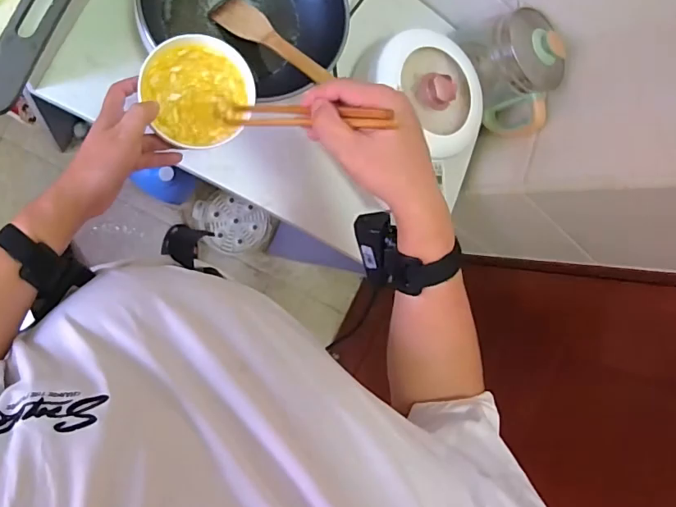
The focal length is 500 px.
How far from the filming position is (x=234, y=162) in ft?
2.20

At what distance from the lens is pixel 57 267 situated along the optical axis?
39.6cm

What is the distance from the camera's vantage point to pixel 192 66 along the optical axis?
18.57 inches

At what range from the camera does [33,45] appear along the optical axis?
41.6 centimetres

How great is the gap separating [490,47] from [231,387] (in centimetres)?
65.3

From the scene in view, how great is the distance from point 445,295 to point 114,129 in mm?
327

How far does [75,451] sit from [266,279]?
1.22 meters

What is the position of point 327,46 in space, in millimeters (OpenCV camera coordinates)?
(-6, -290, 668)

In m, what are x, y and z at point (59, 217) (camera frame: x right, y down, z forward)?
(-0.233, -0.029, 0.377)

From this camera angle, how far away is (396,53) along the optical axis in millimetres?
679

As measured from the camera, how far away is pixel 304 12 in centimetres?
64.2

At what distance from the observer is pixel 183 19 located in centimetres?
57.8

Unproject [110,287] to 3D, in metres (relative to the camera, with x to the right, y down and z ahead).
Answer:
(-0.181, 0.029, 0.375)

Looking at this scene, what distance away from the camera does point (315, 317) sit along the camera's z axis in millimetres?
1491

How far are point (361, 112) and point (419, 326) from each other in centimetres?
19.1

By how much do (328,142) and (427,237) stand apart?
0.11 metres

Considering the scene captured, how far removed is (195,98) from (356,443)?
36.6 cm

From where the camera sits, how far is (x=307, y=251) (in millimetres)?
1429
